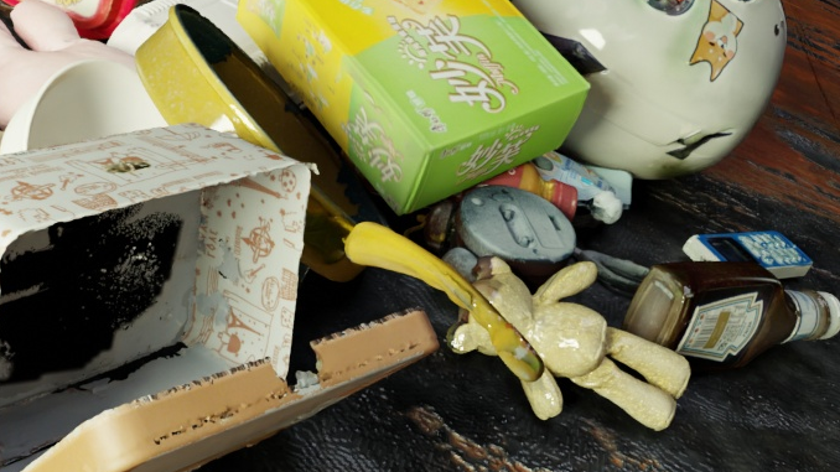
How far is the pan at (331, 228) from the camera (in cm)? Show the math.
Opposite edges: (169, 10), (535, 380)
Actual span parallel to the image plane ≈ 29.1 cm
Span in pixels = sqrt((535 - 169)^2 + (380 - 10)^2) = 520 px
Focal length ≈ 1140 px
Depth = focal length * actual span / span in pixels = 1140 * 29.1 / 520 = 63.8 cm
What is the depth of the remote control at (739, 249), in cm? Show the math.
Opposite edges: (687, 239), (812, 266)
Actual span parallel to the image plane ≈ 10.7 cm
Span in pixels = sqrt((812 - 687)^2 + (266 - 239)^2) = 128 px
Depth = focal length * actual span / span in pixels = 1140 * 10.7 / 128 = 95.3 cm
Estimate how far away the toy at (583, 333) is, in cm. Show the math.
Opposite edges: (479, 268), (672, 419)
Actual span parallel to the image plane ≈ 15.3 cm
Span in pixels = sqrt((672 - 479)^2 + (419 - 268)^2) = 245 px
Depth = focal length * actual span / span in pixels = 1140 * 15.3 / 245 = 71.2 cm
